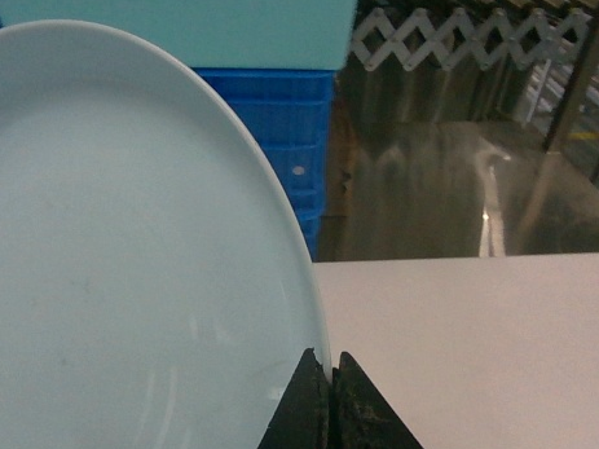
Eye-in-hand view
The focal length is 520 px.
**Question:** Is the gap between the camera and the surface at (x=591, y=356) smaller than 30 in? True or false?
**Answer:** True.

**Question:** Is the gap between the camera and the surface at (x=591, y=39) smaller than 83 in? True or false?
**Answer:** True.

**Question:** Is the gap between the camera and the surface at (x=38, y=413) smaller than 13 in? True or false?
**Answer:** True.

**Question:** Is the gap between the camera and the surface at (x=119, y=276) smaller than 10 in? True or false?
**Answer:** True.

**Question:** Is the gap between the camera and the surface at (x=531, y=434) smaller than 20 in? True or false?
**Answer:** True.

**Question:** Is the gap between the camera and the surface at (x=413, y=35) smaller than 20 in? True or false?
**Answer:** False.

